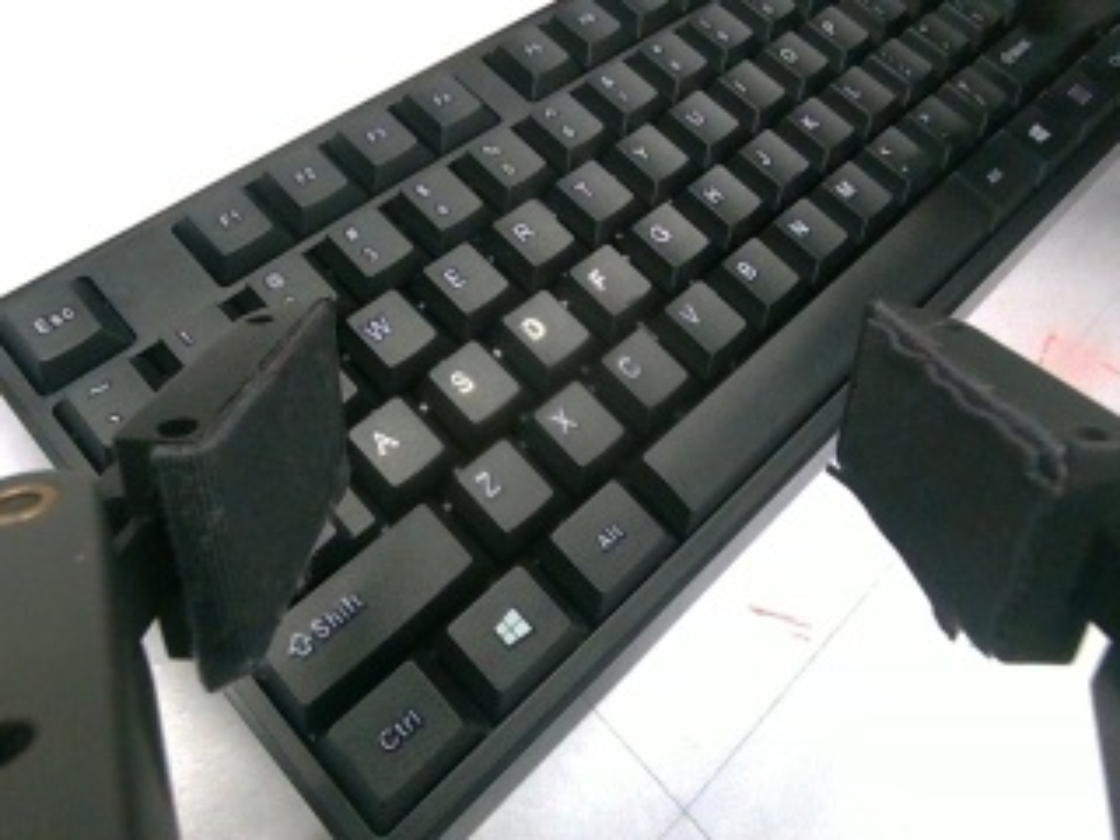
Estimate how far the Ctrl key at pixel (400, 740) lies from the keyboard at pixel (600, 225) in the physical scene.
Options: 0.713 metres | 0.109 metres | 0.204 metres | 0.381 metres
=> 0.109 metres
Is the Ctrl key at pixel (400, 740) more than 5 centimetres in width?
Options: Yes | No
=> No
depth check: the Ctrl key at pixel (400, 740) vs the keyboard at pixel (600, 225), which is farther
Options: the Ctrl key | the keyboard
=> the keyboard
